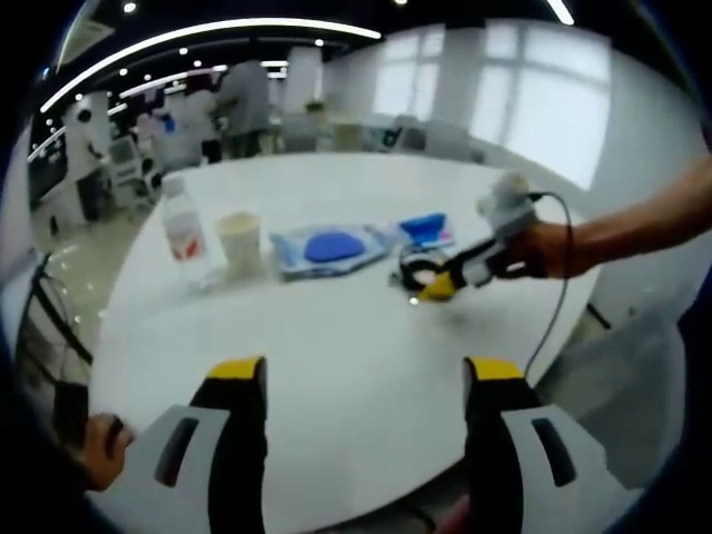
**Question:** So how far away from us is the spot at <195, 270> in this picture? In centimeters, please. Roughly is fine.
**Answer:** About 28 cm

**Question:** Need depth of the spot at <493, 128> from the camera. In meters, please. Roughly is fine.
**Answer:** About 2.07 m

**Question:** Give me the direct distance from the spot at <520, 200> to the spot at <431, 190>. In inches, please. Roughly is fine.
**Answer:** About 24 in

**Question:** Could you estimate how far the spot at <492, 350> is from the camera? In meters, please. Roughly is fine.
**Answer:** About 0.28 m

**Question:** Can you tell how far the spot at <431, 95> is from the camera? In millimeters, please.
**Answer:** About 2743 mm

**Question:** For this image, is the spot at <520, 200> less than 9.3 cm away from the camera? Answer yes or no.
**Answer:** No

